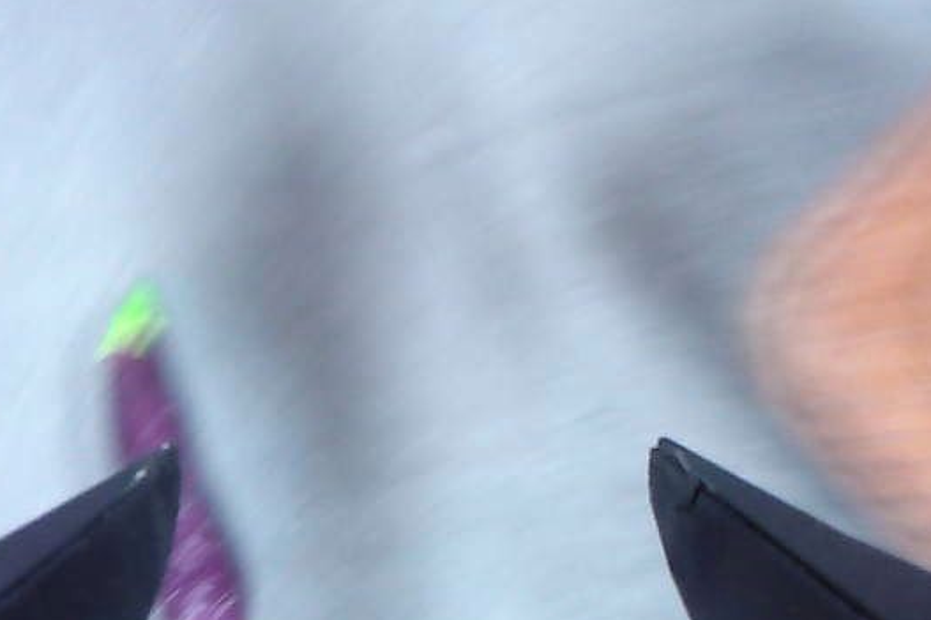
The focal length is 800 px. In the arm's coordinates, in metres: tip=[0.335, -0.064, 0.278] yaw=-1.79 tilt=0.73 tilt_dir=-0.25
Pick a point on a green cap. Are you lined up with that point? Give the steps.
Green cap: at (136, 324)
Going straight down, the gripper lands at: (406, 565)
Offset right in the image ≈ -0.139 m
Offset up in the image ≈ 0.120 m
Image right, in the arm's axes = (cos(yaw), sin(yaw)) = (cos(-1.79), sin(-1.79)) = (-0.217, -0.976)
Image up, in the arm's axes = (-sin(yaw), cos(yaw)) = (0.976, -0.217)
Move = offset right × image right + offset up × image up = -0.139 × (-0.217, -0.976) + 0.120 × (0.976, -0.217) = (0.147, 0.110) m
Goal = tip + move = (0.335, -0.064) + (0.147, 0.110) = (0.482, 0.046) m
Length of the move = √(0.147² + 0.110²) = 0.184 m
Lined up (within 0.02 m)? 0.184 ≥ 0.02, so no
